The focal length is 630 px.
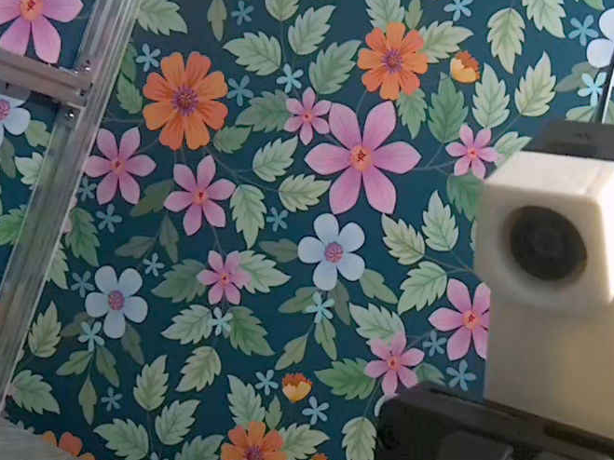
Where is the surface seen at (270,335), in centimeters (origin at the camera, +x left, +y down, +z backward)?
(4.0, 12.8, -83.3)

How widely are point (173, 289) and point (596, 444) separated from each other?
75.5 cm

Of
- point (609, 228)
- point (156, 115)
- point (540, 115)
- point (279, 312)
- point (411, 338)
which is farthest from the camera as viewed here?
point (156, 115)

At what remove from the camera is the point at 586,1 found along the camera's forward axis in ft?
2.253

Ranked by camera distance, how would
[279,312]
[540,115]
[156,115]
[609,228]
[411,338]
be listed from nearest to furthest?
[609,228]
[540,115]
[411,338]
[279,312]
[156,115]

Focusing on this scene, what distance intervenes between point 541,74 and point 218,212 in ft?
1.446

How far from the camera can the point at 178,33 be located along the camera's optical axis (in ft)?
2.890

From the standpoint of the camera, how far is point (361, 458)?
2.585 ft

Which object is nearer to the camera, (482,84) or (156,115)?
(482,84)

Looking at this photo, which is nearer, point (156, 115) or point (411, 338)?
point (411, 338)

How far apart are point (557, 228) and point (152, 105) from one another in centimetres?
80.6

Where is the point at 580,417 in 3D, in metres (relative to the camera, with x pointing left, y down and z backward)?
(-0.082, 0.053, -0.174)

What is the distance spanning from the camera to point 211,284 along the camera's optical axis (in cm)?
86.1

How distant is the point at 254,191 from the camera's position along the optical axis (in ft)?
2.759

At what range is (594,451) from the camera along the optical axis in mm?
163

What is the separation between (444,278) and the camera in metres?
0.751

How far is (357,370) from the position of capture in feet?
2.597

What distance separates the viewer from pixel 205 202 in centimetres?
86.5

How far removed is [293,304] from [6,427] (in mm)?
371

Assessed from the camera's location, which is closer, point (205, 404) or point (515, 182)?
point (515, 182)

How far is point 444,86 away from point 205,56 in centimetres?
31.7

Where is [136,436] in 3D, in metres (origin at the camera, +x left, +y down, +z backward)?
(0.215, 0.257, -0.894)

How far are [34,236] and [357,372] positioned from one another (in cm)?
46.0
